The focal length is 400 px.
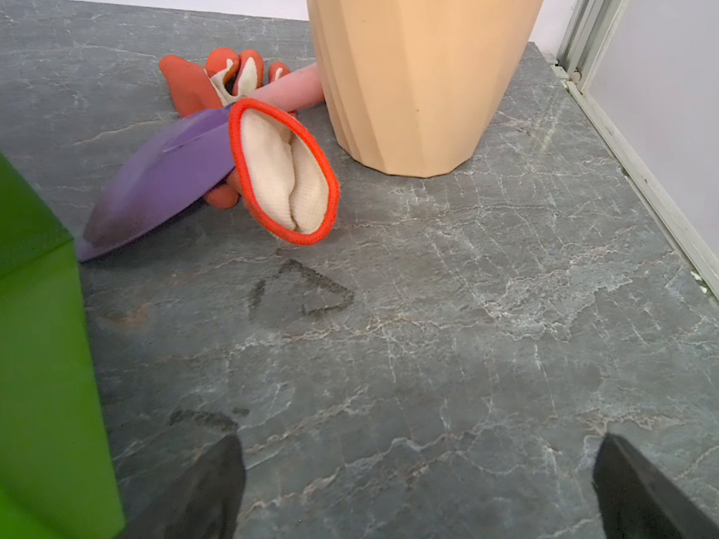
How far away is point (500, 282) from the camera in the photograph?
217mm

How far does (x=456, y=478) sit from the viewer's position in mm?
163

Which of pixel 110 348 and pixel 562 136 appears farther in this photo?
pixel 562 136

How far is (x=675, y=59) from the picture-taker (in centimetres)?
29.8

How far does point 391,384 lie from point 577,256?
137mm

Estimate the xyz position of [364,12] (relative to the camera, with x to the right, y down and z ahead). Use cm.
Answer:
(0.3, -11.0, 17.9)

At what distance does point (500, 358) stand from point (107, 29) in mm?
395

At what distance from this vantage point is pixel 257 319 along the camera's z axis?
20.2 centimetres

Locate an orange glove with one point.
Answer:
[285,176]

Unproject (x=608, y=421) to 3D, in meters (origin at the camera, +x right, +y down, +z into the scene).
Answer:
(0.115, 0.065, 0.175)

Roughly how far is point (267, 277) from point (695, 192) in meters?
0.32

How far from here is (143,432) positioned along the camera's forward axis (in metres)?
0.17

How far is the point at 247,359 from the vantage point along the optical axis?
0.625 feet

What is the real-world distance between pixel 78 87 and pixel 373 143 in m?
0.22

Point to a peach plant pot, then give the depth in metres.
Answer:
(412, 70), 0.190 metres

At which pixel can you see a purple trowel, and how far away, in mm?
(158, 176), 216 mm

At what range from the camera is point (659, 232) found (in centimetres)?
24.5

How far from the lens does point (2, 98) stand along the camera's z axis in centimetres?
29.2

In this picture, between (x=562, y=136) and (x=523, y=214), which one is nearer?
(x=523, y=214)

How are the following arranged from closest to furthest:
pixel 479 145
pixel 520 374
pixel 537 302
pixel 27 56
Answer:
pixel 520 374
pixel 537 302
pixel 479 145
pixel 27 56
